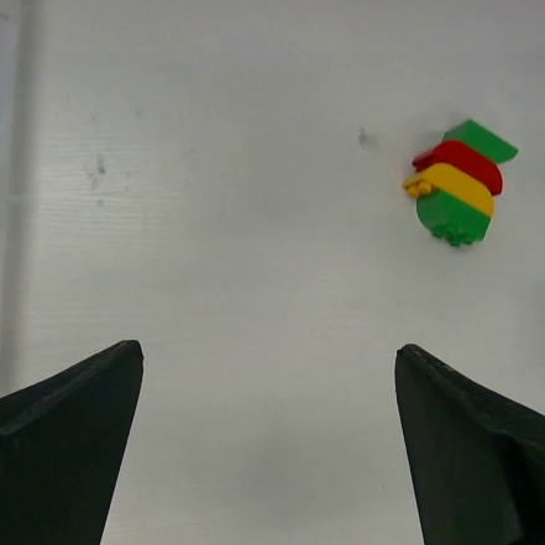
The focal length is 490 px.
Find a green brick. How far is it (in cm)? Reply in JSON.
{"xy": [470, 132], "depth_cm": 35.1}
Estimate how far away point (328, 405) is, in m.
0.357
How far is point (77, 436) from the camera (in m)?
0.103
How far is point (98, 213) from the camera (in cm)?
31.8
